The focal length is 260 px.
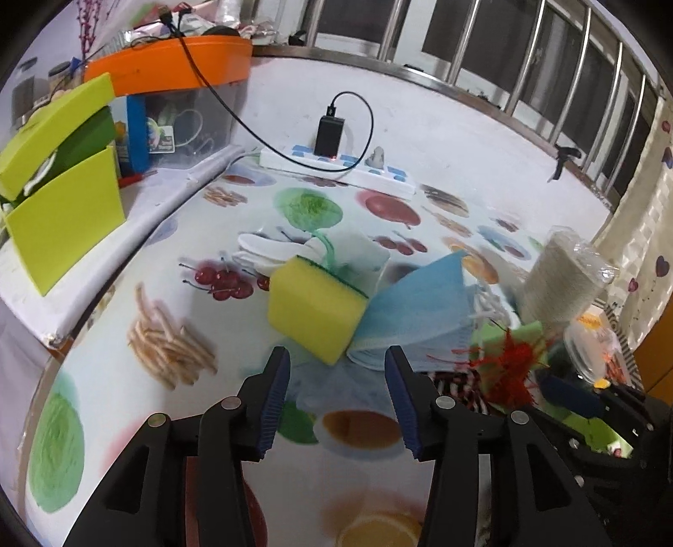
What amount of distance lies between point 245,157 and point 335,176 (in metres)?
0.168

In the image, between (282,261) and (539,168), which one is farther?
(539,168)

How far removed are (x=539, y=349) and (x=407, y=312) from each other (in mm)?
110

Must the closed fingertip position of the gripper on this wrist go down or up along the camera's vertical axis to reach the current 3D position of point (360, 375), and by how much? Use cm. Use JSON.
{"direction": "down", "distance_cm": 2.5}

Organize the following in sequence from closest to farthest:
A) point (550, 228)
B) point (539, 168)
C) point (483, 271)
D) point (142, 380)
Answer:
1. point (142, 380)
2. point (483, 271)
3. point (539, 168)
4. point (550, 228)

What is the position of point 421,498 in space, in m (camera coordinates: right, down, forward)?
(0.052, 0.129, 0.111)

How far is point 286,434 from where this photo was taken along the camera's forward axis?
0.129m

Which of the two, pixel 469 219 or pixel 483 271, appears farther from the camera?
pixel 469 219

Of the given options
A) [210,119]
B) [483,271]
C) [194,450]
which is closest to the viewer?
[194,450]

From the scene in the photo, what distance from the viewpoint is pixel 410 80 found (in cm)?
34.9

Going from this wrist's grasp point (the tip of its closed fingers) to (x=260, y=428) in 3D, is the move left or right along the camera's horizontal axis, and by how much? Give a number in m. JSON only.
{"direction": "left", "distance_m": 0.022}

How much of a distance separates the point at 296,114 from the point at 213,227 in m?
0.333

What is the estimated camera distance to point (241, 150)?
0.428 m

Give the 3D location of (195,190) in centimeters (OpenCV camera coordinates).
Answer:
(-19.7, -13.5, 31.1)

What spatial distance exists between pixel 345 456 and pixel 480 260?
30.0 cm

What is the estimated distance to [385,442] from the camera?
0.447ft

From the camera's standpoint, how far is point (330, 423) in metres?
0.139

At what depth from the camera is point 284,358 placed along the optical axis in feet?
0.351

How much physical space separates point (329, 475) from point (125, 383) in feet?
0.435

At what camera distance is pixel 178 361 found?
0.443 ft

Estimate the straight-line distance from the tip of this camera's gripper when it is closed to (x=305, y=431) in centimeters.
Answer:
5.2

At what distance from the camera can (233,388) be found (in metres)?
0.138

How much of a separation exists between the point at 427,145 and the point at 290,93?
11.26 inches

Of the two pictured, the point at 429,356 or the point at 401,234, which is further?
the point at 401,234

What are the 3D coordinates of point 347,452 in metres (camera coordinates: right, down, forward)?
(0.007, 0.097, 0.128)

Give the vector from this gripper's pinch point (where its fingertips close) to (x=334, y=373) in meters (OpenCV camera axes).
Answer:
(0.000, 0.022, 0.033)

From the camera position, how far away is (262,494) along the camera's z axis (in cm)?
10.0
